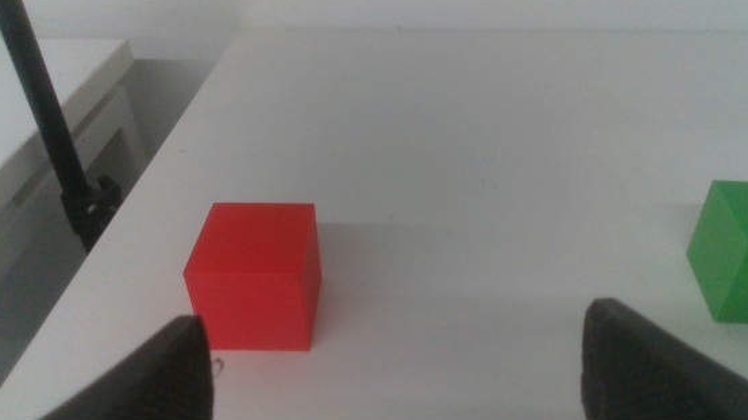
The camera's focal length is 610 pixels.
How should I move, left or right, to get my gripper in line with the black pole at (37, 100)?
Answer:
left
Please say if the red cube at (254, 276) is on the left or right of the tool.
Answer:
left
How far in front of the tool tip does the black pole at (37, 100) sit along the gripper's axis, ignoring sideways offset? In centimetres, please. A rough figure will do. Digits only.
Answer:
33
How far ahead of your fingertips is the red cube at (254, 276), counting only the way the gripper faces? In centimetres, please. A rough figure will do. Digits only.
Answer:
14
